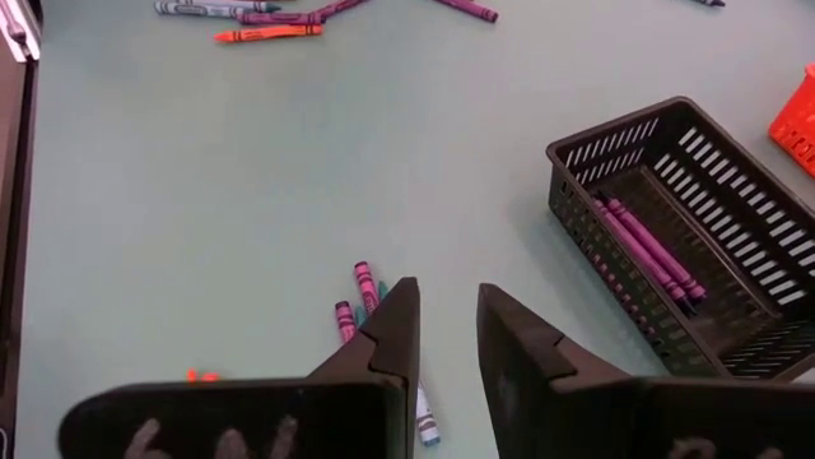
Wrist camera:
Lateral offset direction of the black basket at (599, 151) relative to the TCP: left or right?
right
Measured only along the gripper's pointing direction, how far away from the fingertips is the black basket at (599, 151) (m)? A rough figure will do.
0.16
